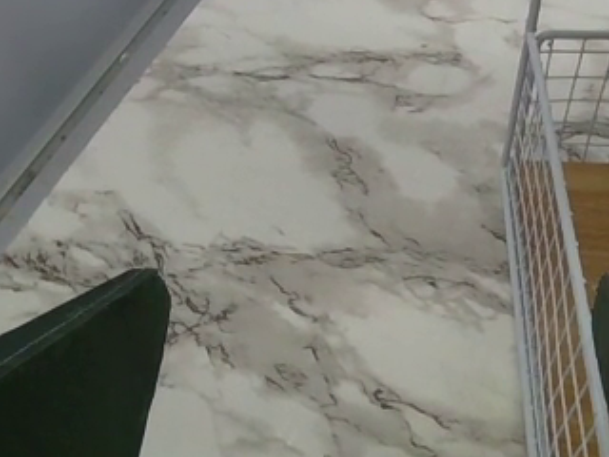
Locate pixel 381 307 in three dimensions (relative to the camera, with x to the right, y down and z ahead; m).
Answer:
(0.032, 0.032, 0.306)

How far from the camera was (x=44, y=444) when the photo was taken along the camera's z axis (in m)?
0.106

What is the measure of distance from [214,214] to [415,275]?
0.317ft

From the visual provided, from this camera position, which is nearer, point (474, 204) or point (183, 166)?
point (474, 204)

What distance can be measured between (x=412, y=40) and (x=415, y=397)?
0.224 meters

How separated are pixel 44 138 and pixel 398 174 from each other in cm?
19.5

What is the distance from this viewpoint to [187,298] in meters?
0.317

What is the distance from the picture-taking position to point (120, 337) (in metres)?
0.132

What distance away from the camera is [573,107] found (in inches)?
14.84

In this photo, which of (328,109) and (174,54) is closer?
(328,109)

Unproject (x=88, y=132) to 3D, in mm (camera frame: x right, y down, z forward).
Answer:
(-113, -51, 409)

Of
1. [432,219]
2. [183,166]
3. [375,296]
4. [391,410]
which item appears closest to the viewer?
[391,410]

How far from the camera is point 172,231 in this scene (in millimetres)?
341

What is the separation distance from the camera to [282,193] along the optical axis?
35.1 cm

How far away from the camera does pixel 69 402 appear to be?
11.3cm

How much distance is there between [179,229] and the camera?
341 mm

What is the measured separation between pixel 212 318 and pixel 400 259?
82 millimetres

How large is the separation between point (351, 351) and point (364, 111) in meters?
0.142

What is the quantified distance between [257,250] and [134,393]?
0.192 m

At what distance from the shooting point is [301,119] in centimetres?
38.4

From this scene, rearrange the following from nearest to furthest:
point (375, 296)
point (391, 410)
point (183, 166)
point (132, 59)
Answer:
1. point (391, 410)
2. point (375, 296)
3. point (183, 166)
4. point (132, 59)

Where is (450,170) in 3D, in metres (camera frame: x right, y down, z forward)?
(0.070, -0.028, 0.353)

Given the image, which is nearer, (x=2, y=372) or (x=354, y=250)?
(x=2, y=372)
